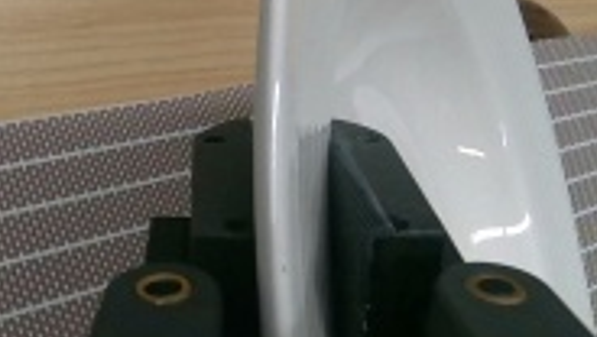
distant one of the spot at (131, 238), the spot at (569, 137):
spot at (569, 137)
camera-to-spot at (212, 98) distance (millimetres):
221
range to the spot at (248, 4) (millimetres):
279
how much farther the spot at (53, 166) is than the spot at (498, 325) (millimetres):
111
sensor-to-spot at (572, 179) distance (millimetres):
291
